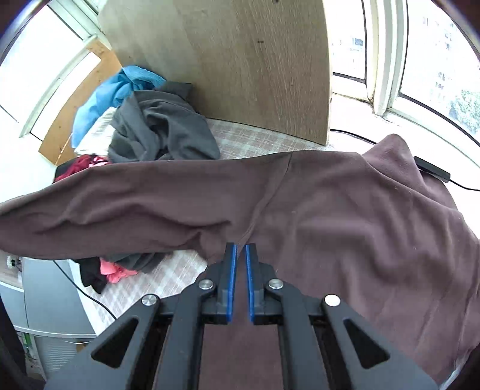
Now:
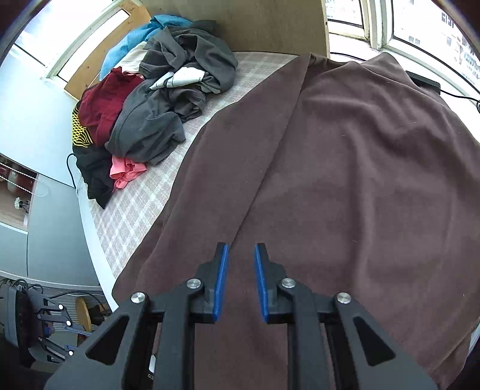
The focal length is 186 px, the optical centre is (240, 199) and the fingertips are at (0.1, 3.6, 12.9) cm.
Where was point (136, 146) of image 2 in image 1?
[122, 259]
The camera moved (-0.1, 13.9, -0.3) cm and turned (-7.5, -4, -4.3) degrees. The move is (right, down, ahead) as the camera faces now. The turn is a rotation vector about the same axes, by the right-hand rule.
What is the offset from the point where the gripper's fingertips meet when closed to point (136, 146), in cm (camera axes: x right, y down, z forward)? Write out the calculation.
In image 1: (122, 259)
Lens distortion: too large to triangulate
Depth by eye ≈ 26.8 cm
Right of the camera ≈ -17.5 cm
Down from the camera ≈ -8.9 cm
From the fingertips = (right, down, depth) − fingertips = (-17.5, -8.9, 26.8) − (0.1, 3.6, 12.9) = (-17.6, -12.5, 13.9) cm
If I closed now, would that point be between the fingertips? no
